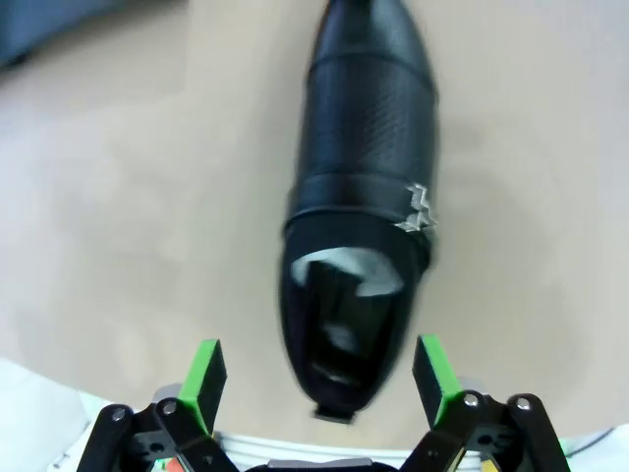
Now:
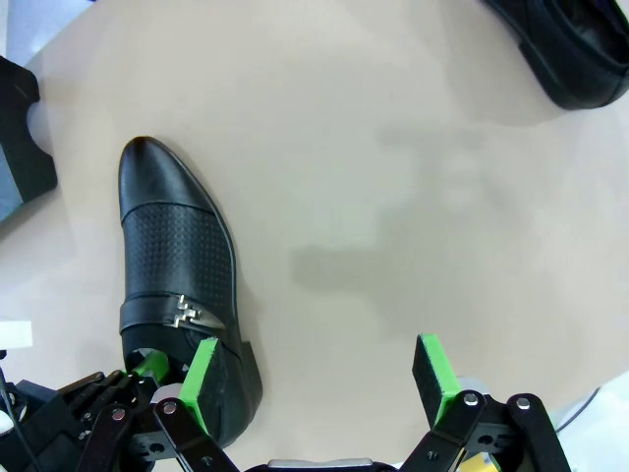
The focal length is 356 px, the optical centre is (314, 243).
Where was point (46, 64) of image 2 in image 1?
out of view
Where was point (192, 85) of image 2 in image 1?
out of view
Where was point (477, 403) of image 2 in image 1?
on the gripper
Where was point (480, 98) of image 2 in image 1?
out of view
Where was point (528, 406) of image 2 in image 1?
on the gripper
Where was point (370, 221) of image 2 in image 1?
[572, 188]
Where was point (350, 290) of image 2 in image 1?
[529, 251]
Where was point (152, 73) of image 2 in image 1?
out of view
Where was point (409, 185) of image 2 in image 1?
[610, 169]
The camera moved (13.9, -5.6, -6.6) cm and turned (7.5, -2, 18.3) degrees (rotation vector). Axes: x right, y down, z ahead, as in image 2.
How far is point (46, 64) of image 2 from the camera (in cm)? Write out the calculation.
Same point in image 1: out of view, so can't triangulate
Estimated depth: about 30.9 cm
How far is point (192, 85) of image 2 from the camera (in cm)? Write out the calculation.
Same point in image 1: out of view, so can't triangulate
Estimated depth: about 28.8 cm
